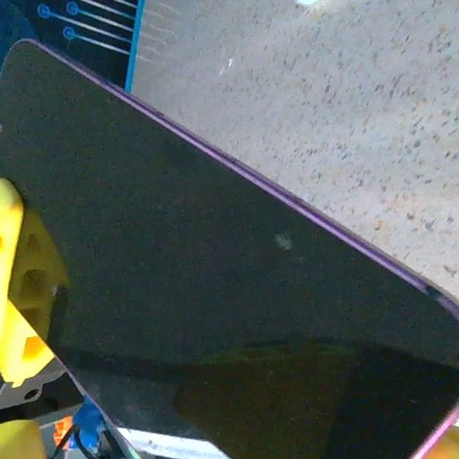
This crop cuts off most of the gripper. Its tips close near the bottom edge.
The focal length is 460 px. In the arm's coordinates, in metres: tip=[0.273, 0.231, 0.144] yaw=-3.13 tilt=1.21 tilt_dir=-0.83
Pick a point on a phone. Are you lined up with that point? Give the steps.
Phone: pixel (220, 305)
Spot straight below the gripper: (216, 444)
Error right in the picture ≈ 0.013 m
Error up in the picture ≈ 0.025 m
Picture right, in the arm's axes = (cos(yaw), sin(yaw)) = (cos(-3.13), sin(-3.13)) = (-1.000, -0.012)
Picture up, in the arm's axes = (-sin(yaw), cos(yaw)) = (0.012, -1.000)
Move = error right × picture right + error up × picture up = 0.013 × (-1.000, -0.012) + 0.025 × (0.012, -1.000) = (-0.013, -0.025) m
Target = tip + move = (0.273, 0.231) + (-0.013, -0.025) = (0.260, 0.206) m
Length of the move = √((-0.013)² + (-0.025)²) = 0.028 m
Lined up (within 0.02 m)? 0.028 ≥ 0.02, so no
